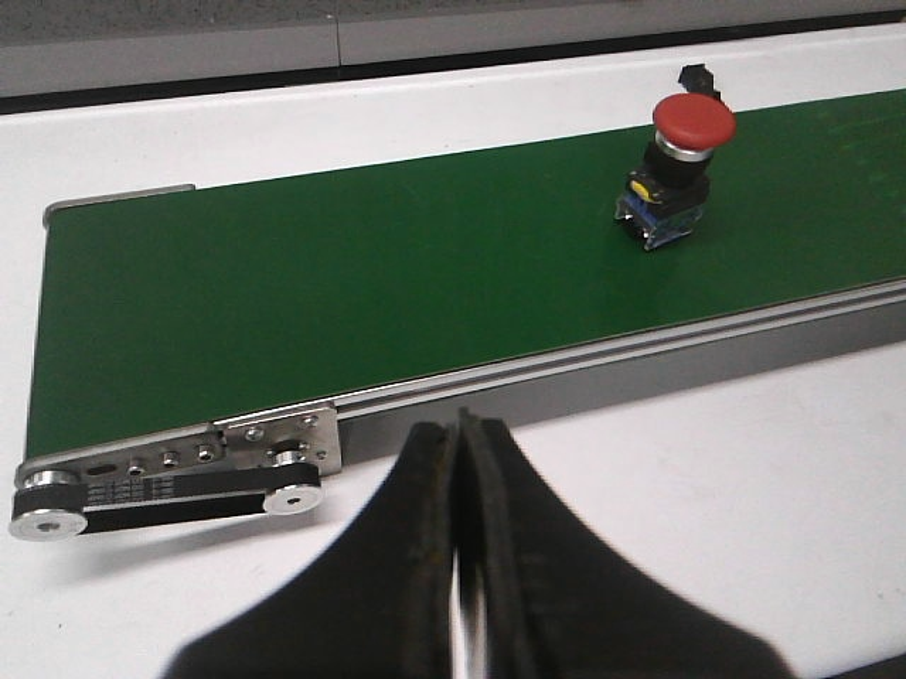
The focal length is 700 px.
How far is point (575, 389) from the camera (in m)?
0.390
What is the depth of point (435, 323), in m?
0.346
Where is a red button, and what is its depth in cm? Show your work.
Location: (694, 120)
Edges: (654, 122), (735, 122)
Size in the image = 735 - 654 = 81 px
Physical size ≈ 3.6 cm
Depth = focal length · physical size / size in the image = 700 · 3.6 / 81 = 31.1 cm
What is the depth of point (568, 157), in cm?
42.6
